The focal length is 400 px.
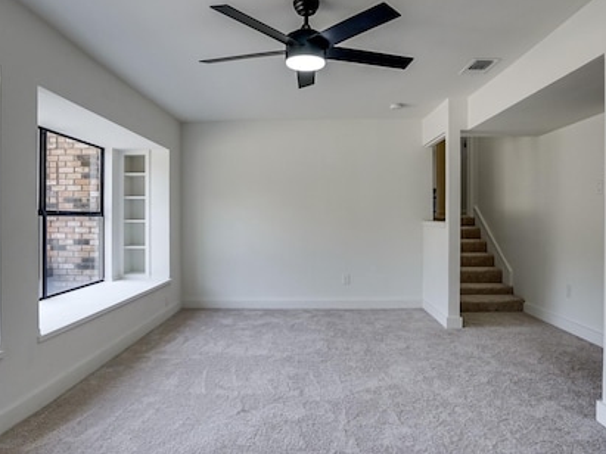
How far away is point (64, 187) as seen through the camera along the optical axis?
157 inches

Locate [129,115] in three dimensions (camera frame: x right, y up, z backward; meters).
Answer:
(-1.62, 1.04, -3.76)

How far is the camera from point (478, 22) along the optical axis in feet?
8.40

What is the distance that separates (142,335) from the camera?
4022 mm

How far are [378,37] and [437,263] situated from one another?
2.77 m

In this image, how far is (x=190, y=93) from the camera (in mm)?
4007

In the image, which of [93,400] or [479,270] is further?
[479,270]

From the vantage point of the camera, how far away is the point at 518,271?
17.1 ft

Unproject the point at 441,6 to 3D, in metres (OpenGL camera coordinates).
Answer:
(0.82, 1.30, -2.36)

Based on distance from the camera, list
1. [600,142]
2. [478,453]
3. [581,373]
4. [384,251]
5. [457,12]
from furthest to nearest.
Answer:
[384,251], [600,142], [581,373], [457,12], [478,453]

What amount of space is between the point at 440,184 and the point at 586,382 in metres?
2.88

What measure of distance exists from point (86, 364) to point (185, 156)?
9.86ft

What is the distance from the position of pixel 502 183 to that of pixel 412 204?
1.46 metres

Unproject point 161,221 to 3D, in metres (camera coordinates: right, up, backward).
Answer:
(-1.70, 0.06, -4.85)

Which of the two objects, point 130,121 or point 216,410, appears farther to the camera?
point 130,121

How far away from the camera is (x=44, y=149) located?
12.1ft

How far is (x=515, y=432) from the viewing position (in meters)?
2.20

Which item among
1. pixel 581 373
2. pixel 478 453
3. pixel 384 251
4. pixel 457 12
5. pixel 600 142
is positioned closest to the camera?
pixel 478 453

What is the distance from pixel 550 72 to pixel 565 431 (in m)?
2.28

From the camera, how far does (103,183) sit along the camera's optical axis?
465cm

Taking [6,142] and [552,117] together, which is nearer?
[6,142]

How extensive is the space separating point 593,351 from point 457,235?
61.4 inches

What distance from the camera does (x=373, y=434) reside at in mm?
2202
